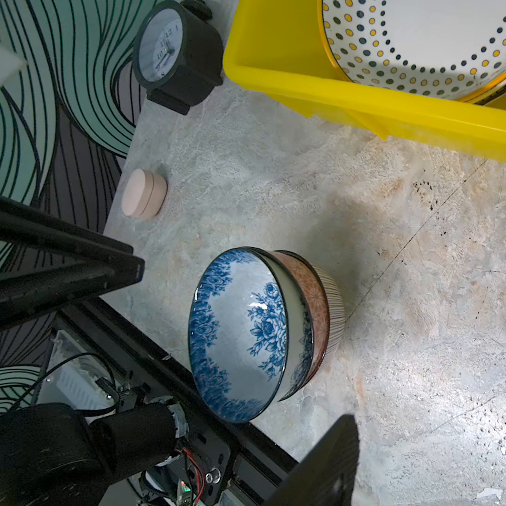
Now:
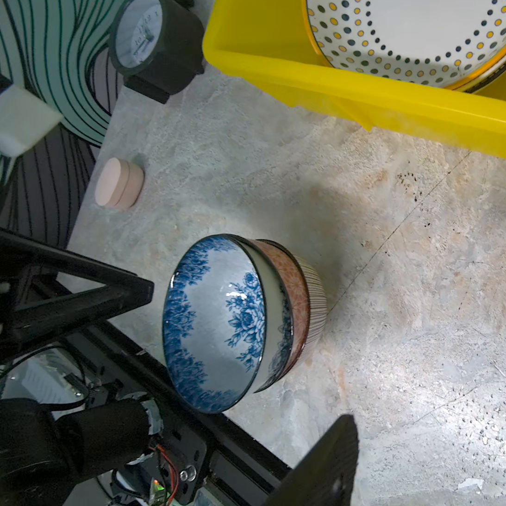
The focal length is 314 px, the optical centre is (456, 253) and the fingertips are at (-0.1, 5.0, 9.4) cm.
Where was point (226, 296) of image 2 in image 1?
[248, 305]
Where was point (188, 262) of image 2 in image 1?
[212, 274]
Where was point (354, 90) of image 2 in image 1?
[370, 104]
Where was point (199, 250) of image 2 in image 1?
[222, 262]
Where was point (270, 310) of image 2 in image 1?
[291, 322]
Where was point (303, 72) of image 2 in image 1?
[320, 87]
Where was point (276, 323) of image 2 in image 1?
[297, 334]
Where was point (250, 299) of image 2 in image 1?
[271, 308]
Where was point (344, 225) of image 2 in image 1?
[361, 234]
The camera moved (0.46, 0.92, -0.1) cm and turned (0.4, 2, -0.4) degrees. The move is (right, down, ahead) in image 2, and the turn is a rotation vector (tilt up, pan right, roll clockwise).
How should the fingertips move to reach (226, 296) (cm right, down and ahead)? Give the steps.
In image 1: (248, 305)
Lens distortion: small
With the camera's turn undone = (248, 305) rotated by (-0.4, -2, 0.4) degrees = (231, 307)
Shift in y = 307 − 296 = 11 px
Pixels from centre = 307 − 253 = 54 px
Depth = (focal length × move down − pixels from centre × move ahead) ÷ shift = (314 × 0.92 − 54 × (-0.1)) ÷ 11 = (288.88 − (-5.4)) ÷ 11 = 294.28 ÷ 11 = 26.8 cm
Right of the camera ≈ -19.8 cm
Down from the camera ≈ 3.4 cm
From the fingertips = (right, down, depth) − fingertips = (-19.8, 3.4, 26.8) − (-0.1, 5.0, 9.4) = (-19.7, -1.6, 17.4) cm
Between the fingers? no
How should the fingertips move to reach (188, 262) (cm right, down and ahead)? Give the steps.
In image 1: (212, 274)
Lens distortion: small, but non-square pixels can throw off triangulation
Depth ≈ 24.5 cm
Right of the camera ≈ -21.1 cm
Down from the camera ≈ 0.7 cm
From the fingertips = (right, down, depth) − fingertips = (-21.1, 0.7, 24.5) − (-0.1, 5.0, 9.4) = (-21.0, -4.3, 15.1) cm
Between the fingers? no
